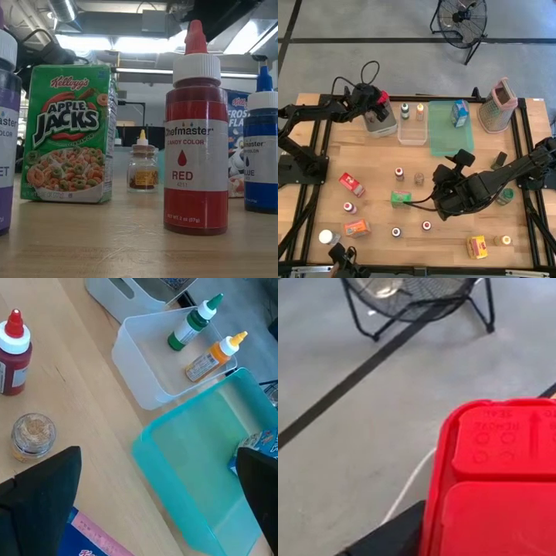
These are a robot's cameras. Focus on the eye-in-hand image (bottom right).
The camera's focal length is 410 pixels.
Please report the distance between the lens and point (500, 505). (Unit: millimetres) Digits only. 83
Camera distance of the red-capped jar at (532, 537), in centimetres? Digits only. 7.7
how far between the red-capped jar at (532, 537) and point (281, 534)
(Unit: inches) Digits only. 55.1
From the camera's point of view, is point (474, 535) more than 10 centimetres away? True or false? False.
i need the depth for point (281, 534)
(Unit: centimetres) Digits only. 135.5
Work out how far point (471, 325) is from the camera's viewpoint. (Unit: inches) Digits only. 63.7
